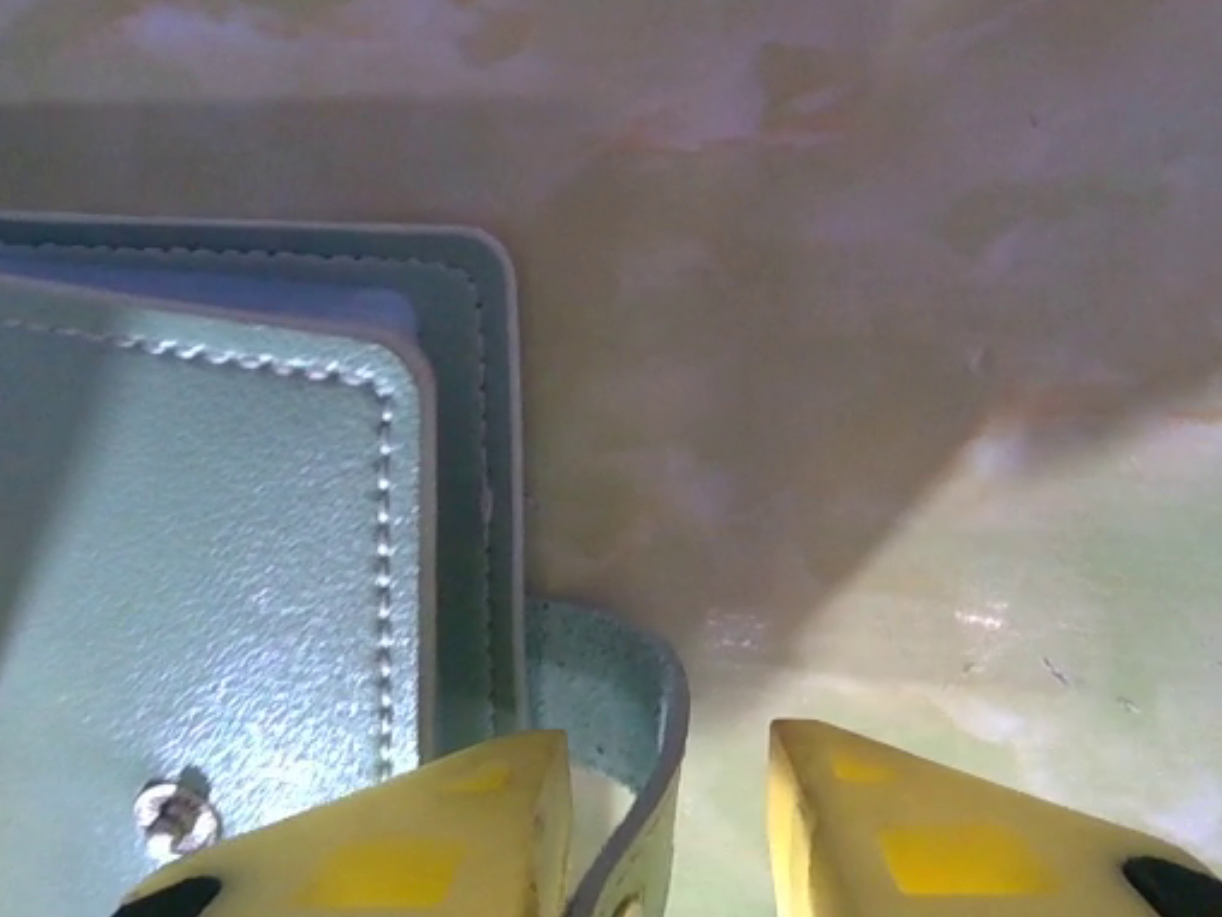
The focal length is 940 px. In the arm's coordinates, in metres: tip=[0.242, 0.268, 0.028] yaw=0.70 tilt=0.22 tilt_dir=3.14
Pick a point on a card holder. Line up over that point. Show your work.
Card holder: at (164, 547)
Going straight down, the gripper lands at: (669, 770)
Gap right in the image ≈ -0.050 m
Gap up in the image ≈ 0.023 m
Image right, in the arm's axes = (cos(yaw), sin(yaw)) = (cos(0.70), sin(0.70)) = (0.765, 0.644)
Image up, in the arm's axes = (-sin(yaw), cos(yaw)) = (-0.644, 0.765)
Move = gap right * image right + gap up * image up = -0.050 * (0.765, 0.644) + 0.023 * (-0.644, 0.765) = (-0.053, -0.015) m
Goal = tip + move = (0.242, 0.268) + (-0.053, -0.015) = (0.189, 0.253) m
Distance to move = sqrt((-0.053)^2 + (-0.015)^2) = 0.055 m
Lined up before the move (within 0.02 m)? 0.055 >= 0.02, so no
